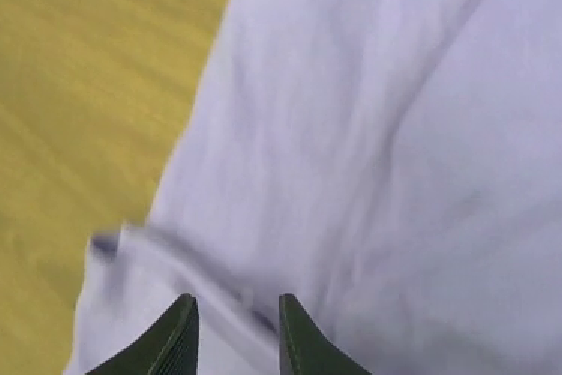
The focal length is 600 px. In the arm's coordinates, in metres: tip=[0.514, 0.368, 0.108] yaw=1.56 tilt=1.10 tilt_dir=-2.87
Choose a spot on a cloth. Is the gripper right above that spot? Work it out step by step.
Cloth: pixel (459, 135)
Where the gripper would land: (344, 311)
Gap right in the picture ≈ 0.043 m
Gap up in the picture ≈ 0.057 m
Picture right, in the arm's axes = (cos(yaw), sin(yaw)) = (cos(1.56), sin(1.56)) = (0.011, 1.000)
Picture up, in the arm's axes = (-sin(yaw), cos(yaw)) = (-1.000, 0.011)
Move = gap right · picture right + gap up · picture up = 0.043 · (0.011, 1.000) + 0.057 · (-1.000, 0.011) = (-0.057, 0.044) m
New position = tip + move = (0.514, 0.368) + (-0.057, 0.044) = (0.457, 0.412) m
Distance to move = √((-0.057)² + 0.044²) = 0.072 m
Lined up (within 0.02 m)? 0.072 ≥ 0.02, so no
